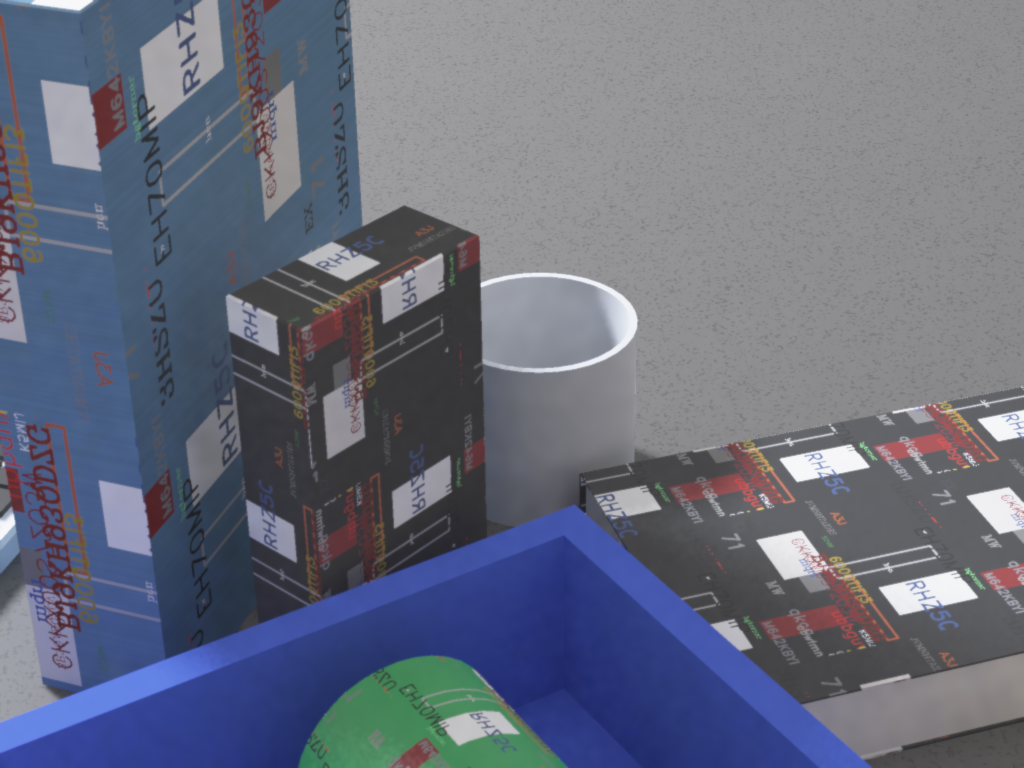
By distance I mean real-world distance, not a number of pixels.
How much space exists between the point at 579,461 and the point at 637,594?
15.2 centimetres

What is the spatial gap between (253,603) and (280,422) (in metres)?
0.150

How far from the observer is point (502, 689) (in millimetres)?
772

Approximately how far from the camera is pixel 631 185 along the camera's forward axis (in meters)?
1.154

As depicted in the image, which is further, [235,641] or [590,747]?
[590,747]

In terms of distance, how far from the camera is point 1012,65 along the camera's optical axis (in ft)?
4.220

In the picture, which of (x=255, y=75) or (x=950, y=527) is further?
(x=950, y=527)

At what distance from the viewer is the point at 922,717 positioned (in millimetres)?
759

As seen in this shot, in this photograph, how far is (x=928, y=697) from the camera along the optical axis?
2.477 ft

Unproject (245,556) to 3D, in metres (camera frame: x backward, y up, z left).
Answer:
(-0.821, -0.068, 0.105)

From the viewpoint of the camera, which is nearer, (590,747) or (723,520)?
(590,747)

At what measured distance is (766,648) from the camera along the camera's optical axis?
759 mm

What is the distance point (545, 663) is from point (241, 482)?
137 millimetres

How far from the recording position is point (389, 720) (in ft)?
2.184

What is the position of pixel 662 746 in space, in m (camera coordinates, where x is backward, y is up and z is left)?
(-0.735, -0.128, -0.053)

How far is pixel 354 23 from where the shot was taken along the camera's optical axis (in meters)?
1.358

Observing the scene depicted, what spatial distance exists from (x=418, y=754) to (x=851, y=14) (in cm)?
83.1
